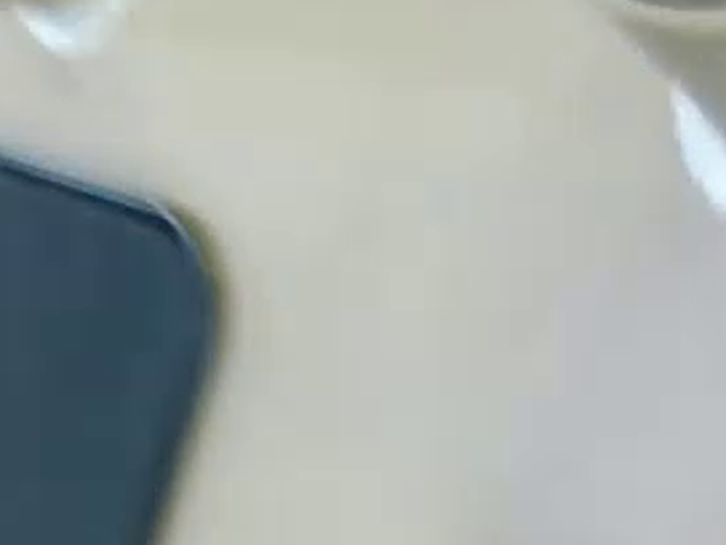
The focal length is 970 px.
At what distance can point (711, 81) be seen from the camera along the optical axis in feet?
0.724

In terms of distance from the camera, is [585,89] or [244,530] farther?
[244,530]

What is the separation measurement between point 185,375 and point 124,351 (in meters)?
0.045

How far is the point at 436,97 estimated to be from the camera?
39.6 cm

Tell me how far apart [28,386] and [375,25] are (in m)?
0.264

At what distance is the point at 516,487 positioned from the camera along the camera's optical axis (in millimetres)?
350

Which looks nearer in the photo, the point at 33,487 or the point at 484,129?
the point at 484,129

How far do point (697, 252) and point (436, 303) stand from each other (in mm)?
105

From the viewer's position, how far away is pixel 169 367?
17.42 inches

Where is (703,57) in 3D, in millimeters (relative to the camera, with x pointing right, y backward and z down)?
(74, -201, -48)

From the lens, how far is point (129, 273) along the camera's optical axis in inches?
18.40

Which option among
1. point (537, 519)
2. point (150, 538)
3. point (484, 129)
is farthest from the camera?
point (150, 538)

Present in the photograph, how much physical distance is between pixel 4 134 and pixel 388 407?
1.022 feet

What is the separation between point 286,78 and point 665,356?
213 millimetres

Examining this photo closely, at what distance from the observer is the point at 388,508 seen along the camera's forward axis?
37.7 cm

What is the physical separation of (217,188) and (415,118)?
10.6 cm

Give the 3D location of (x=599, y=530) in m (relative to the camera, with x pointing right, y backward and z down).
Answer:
(0.085, -0.330, 0.089)

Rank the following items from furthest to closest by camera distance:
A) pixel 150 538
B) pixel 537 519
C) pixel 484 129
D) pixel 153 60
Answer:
pixel 153 60 → pixel 150 538 → pixel 484 129 → pixel 537 519

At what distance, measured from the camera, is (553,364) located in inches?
13.80

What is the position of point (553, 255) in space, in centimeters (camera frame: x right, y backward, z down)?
(7.1, -35.8, -0.7)

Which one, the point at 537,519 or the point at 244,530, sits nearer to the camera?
the point at 537,519

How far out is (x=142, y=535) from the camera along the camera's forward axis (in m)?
0.435

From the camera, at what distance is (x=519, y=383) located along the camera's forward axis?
1.170ft
